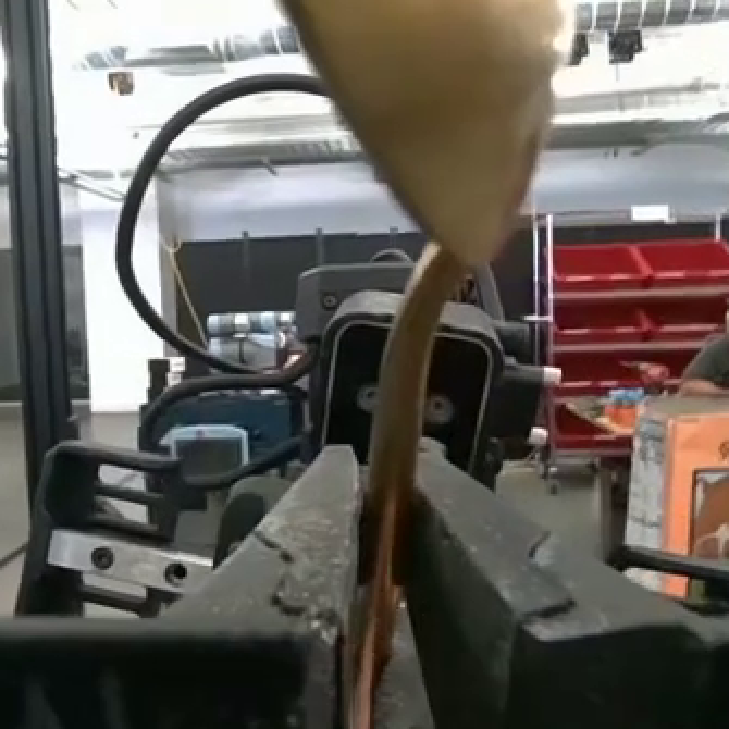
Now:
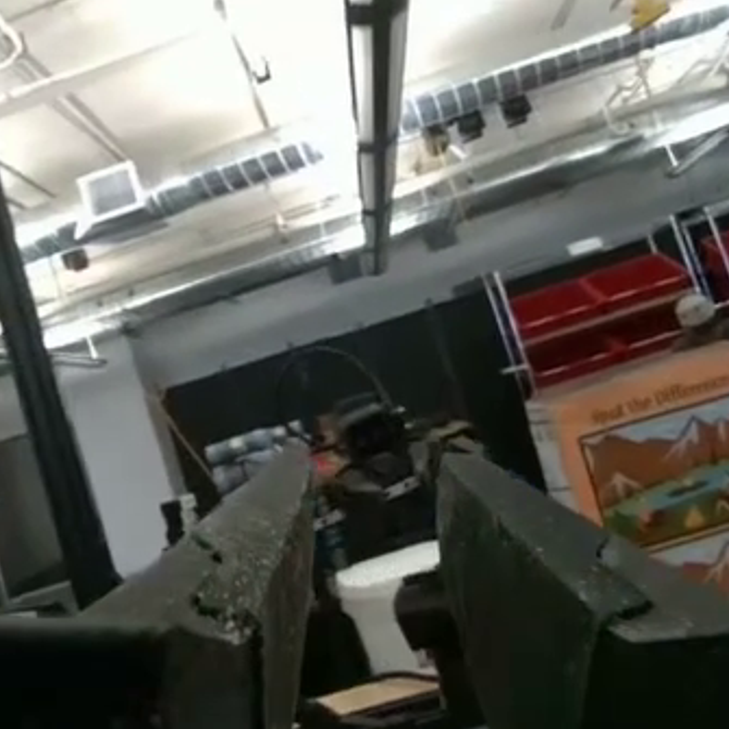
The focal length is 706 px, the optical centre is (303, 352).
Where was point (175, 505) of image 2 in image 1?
[163, 364]
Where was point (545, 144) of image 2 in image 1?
[640, 92]
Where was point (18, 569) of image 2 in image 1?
out of view
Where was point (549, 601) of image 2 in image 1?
on the gripper
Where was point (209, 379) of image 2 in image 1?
[228, 245]
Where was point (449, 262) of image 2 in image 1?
hidden
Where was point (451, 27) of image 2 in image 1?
out of view
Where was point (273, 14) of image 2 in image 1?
out of view
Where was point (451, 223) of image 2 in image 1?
hidden
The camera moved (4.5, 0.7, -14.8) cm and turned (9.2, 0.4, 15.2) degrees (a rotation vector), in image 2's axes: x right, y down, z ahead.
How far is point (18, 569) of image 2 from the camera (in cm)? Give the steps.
In image 1: out of view, so can't triangulate
Depth ≈ 456.1 cm
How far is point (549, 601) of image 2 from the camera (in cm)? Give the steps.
In image 1: it moves with the camera, so can't triangulate
Depth ≈ 6.7 cm
